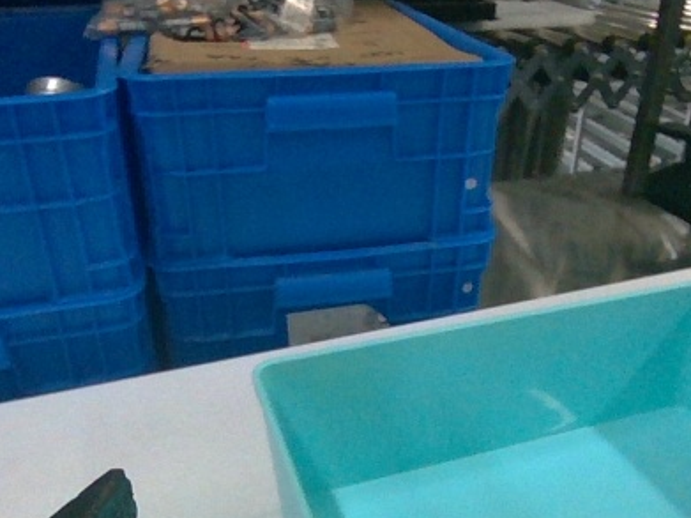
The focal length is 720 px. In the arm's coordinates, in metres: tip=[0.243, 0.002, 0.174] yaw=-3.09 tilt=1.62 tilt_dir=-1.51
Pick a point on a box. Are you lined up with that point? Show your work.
Box: at (493, 342)
Spot straight below the gripper: below the picture
Offset right in the picture ≈ 0.066 m
Offset up in the picture ≈ 0.301 m
Picture right, in the arm's axes = (cos(yaw), sin(yaw)) = (cos(-3.09), sin(-3.09)) = (-0.999, -0.052)
Picture up, in the arm's axes = (-sin(yaw), cos(yaw)) = (0.052, -0.999)
Move = offset right × picture right + offset up × picture up = 0.066 × (-0.999, -0.052) + 0.301 × (0.052, -0.999) = (-0.050, -0.304) m
Goal = tip + move = (0.243, 0.002) + (-0.050, -0.304) = (0.193, -0.302) m
Length of the move = √((-0.050)² + (-0.304)²) = 0.308 m
Lined up (within 0.02 m)? 0.308 ≥ 0.02, so no
